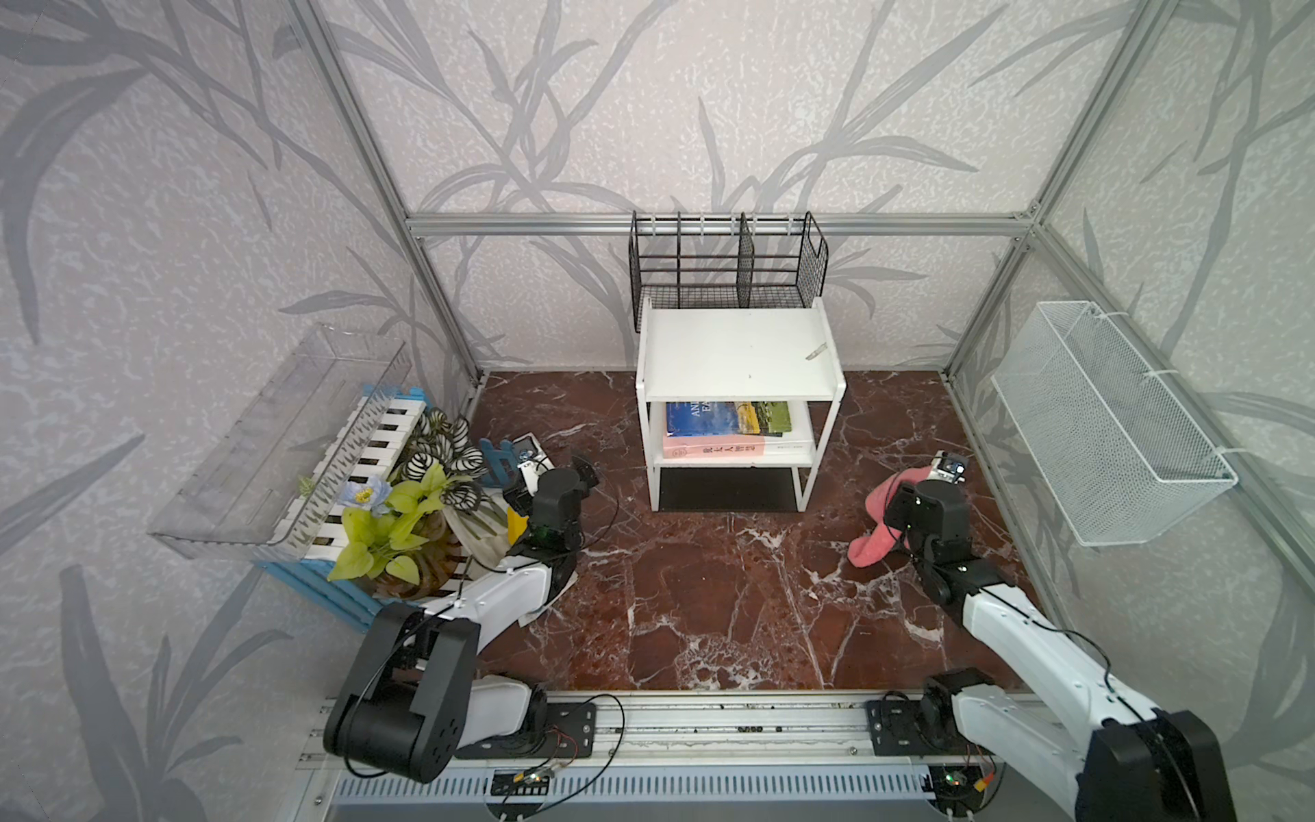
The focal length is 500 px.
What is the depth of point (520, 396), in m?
1.19
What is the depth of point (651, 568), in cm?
91.9
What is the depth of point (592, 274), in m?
1.07
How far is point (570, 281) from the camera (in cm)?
108.7
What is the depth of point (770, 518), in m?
0.98
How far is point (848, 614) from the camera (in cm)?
86.7
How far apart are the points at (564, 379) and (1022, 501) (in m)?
1.04
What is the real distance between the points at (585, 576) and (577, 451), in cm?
28.6
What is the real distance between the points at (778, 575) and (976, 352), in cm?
73.8
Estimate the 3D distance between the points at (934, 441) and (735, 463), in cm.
51.9
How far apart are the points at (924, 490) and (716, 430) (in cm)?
32.5
